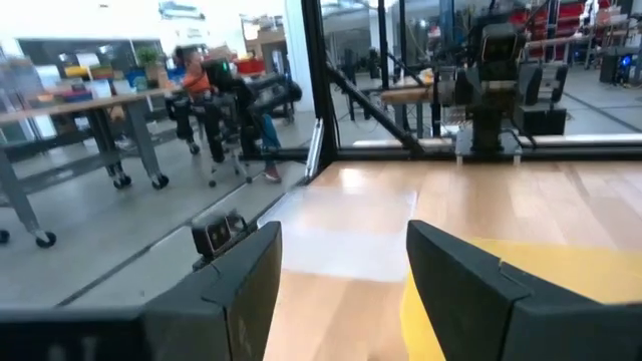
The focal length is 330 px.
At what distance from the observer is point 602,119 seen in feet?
10.391

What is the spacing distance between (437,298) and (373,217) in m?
0.440

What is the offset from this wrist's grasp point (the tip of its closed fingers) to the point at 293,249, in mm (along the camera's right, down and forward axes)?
(-47, 80, 353)

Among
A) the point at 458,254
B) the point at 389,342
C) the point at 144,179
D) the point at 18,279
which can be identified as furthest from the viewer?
the point at 144,179

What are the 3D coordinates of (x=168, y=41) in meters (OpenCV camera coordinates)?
(-2.193, -2.025, 4.646)

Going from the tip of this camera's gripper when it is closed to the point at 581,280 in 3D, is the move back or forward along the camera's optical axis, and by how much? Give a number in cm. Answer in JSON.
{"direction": "forward", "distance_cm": 17.0}

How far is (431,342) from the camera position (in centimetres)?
28.2

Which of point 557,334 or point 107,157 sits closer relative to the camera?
point 557,334

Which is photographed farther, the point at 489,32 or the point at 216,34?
the point at 216,34

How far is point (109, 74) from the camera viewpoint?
126.23 inches

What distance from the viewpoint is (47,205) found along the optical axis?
356.3 cm

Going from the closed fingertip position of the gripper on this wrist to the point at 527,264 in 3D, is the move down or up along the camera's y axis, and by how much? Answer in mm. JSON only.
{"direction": "down", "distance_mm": 60}

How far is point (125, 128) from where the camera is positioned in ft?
12.004

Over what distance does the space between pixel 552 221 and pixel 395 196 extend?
0.234 meters

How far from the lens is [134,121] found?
3425 millimetres

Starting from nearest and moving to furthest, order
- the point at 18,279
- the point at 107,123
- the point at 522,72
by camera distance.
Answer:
the point at 522,72
the point at 18,279
the point at 107,123

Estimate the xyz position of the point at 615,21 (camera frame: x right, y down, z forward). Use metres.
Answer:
(3.924, -2.101, 4.213)

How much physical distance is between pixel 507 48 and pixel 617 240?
0.300 meters

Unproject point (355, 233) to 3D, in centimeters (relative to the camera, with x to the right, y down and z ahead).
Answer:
(5.5, 7.8, 48.0)

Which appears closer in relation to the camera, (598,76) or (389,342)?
(389,342)

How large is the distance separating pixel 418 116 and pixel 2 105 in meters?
3.201

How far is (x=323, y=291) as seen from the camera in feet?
1.205

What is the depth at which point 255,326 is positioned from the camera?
76 mm

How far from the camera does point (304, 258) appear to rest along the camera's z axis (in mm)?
435

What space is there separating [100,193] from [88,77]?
1.343 metres

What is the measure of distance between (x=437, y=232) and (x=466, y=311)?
24 mm

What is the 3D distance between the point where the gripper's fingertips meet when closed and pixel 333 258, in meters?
0.328
